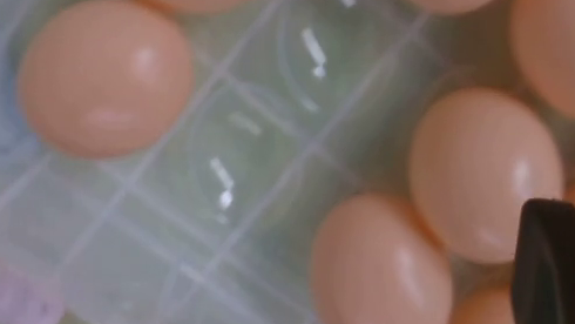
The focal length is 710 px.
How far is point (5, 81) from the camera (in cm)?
22.5
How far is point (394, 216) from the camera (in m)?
0.216
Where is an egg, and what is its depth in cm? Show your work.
Pixel: (484, 171)
Endpoints: (433, 232), (530, 109)
Span in the image = sqrt((530 - 433)^2 + (232 - 109)^2) = 157 px
Actual span ≈ 4.6 cm
Depth = focal length * actual span / span in the image = 710 * 4.6 / 157 = 20.8 cm
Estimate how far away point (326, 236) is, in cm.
21.9
